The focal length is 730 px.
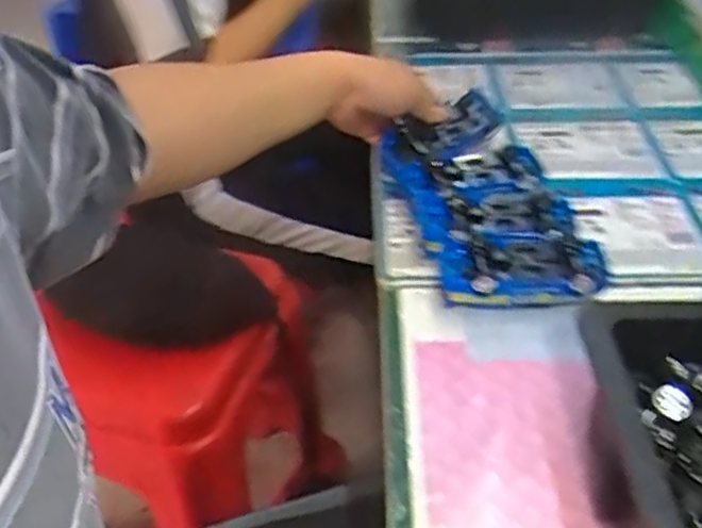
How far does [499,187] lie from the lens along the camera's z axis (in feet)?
2.26

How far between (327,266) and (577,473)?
0.85 metres

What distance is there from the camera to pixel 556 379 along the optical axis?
539 mm

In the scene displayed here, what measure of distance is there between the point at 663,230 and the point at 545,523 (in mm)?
347

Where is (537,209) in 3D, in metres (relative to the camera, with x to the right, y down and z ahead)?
(0.167, -0.049, 0.659)

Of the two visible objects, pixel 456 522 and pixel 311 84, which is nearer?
pixel 456 522

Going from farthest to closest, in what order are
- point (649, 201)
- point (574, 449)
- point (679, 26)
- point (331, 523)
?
1. point (679, 26)
2. point (649, 201)
3. point (331, 523)
4. point (574, 449)

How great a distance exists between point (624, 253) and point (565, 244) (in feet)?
0.24

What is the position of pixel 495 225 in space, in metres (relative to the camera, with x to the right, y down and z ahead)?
(0.124, -0.033, 0.632)

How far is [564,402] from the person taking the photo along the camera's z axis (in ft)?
1.71

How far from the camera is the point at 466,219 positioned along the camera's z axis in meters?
0.64

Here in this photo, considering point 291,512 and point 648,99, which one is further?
point 648,99

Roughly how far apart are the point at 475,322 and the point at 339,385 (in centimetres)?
96.7

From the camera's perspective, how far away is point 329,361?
154.1 centimetres

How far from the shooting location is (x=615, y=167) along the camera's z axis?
0.77 metres

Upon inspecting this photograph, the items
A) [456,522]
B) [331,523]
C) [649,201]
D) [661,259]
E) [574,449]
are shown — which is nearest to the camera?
[456,522]

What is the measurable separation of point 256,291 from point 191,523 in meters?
0.28

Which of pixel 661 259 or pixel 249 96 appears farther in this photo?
pixel 249 96

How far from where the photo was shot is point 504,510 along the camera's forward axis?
45.8cm

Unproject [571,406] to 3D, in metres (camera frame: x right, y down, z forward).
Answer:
(0.156, 0.100, 0.518)

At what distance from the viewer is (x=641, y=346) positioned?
0.46m

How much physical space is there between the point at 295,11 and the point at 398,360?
2.170ft

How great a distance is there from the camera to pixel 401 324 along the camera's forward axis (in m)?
0.58
